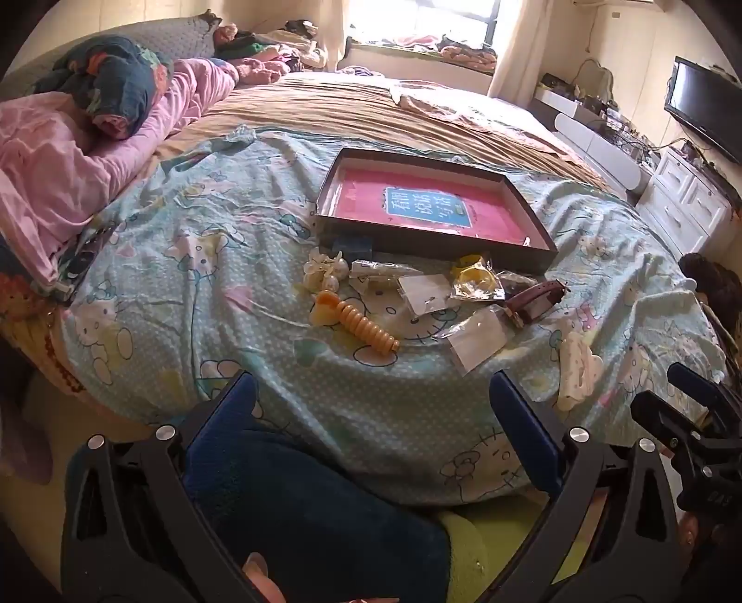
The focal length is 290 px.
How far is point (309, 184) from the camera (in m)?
0.394
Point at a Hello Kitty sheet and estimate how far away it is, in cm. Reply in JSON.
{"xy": [191, 296], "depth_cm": 24.9}
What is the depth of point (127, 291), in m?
0.239
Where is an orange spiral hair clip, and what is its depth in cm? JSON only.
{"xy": [351, 319], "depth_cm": 24.0}
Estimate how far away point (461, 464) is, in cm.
21.0
